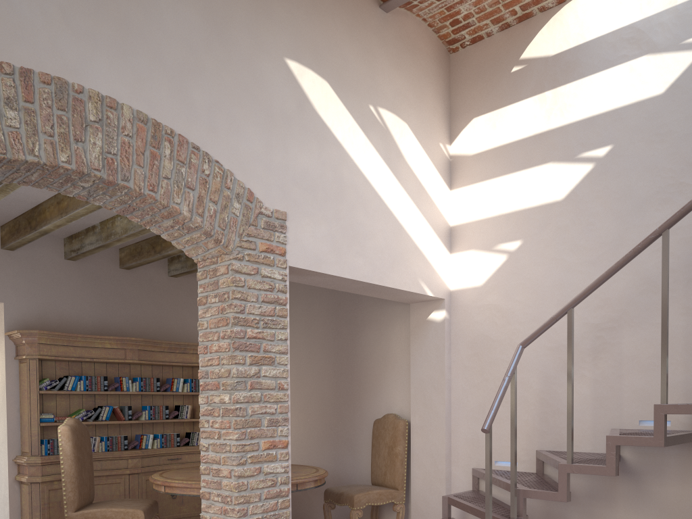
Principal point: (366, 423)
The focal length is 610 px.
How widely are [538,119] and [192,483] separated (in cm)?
391

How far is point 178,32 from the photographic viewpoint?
3.40 m

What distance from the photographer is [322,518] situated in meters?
6.60

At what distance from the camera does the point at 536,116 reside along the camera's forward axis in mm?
4827

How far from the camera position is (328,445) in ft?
21.3

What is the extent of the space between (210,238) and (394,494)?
2865 mm

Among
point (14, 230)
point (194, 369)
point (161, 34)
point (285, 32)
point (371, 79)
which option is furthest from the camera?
point (194, 369)

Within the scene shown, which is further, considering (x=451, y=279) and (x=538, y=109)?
(x=451, y=279)

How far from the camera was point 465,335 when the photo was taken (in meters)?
5.32

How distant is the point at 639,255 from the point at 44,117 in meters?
3.75

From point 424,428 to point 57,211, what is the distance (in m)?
3.40

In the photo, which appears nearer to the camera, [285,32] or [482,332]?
[285,32]

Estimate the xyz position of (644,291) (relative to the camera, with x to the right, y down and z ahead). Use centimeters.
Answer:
(196, -93, 433)

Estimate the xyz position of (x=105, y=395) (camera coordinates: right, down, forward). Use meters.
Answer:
(-2.57, -0.27, 6.03)

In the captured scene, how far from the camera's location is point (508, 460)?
5.08 metres

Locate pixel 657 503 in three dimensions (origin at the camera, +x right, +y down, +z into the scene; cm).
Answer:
(204, 57, 431)

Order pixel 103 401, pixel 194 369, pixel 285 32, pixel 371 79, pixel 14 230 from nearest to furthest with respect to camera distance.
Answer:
pixel 285 32, pixel 371 79, pixel 14 230, pixel 103 401, pixel 194 369

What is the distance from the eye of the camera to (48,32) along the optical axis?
290 centimetres

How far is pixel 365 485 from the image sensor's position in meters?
5.79

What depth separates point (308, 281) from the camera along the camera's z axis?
14.9 feet

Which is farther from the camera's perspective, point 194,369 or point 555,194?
point 194,369

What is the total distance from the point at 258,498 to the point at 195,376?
3.26 meters

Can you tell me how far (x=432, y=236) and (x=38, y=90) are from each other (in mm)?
3129
